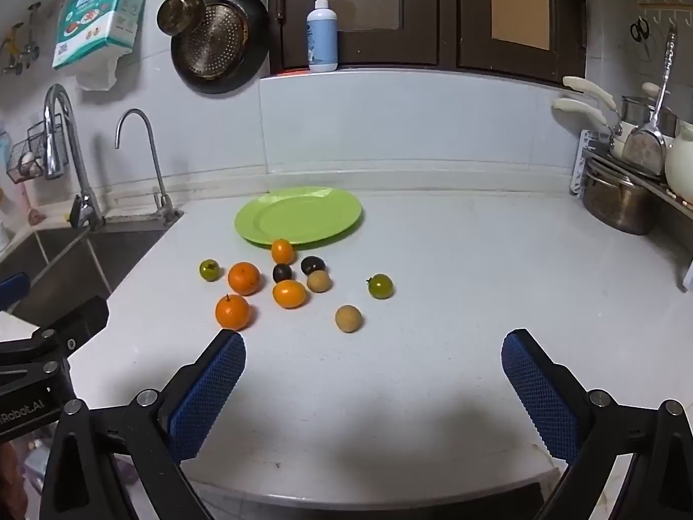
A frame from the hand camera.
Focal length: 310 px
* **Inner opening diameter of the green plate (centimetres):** 18.7
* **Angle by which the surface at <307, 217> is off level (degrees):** 1
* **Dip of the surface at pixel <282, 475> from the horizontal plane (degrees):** 0
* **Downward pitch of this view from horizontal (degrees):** 34
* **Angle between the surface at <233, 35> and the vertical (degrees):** 3
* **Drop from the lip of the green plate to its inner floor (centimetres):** 1.5
